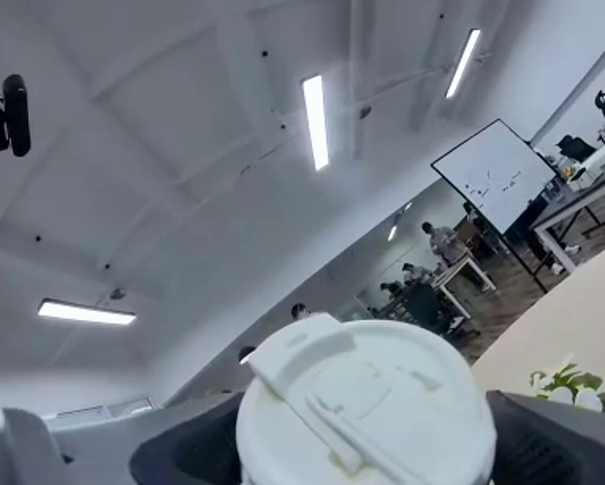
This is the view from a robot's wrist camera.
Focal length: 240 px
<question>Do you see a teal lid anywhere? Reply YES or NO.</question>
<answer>NO</answer>
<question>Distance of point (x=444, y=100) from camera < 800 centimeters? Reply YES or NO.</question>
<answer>YES</answer>
